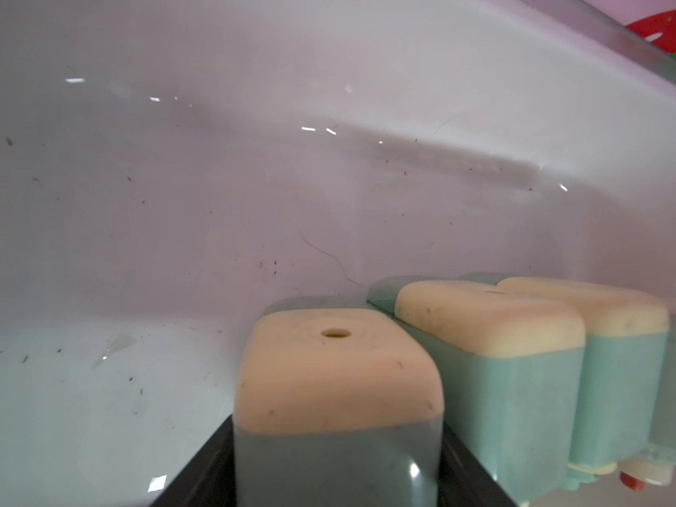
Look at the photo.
The image puts pixel column 396, row 104 at a depth of thirteen centimetres.
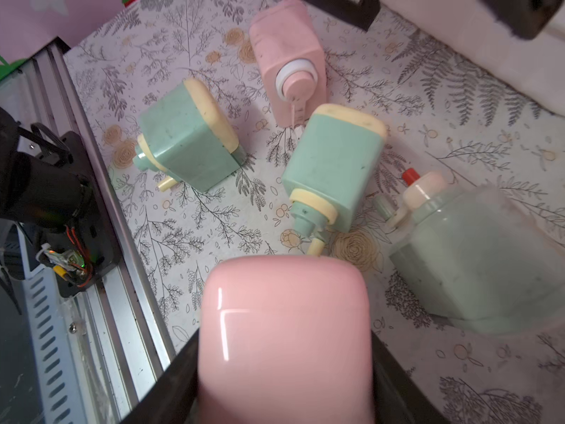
The image puts pixel column 221, row 322 at a depth of seven centimetres.
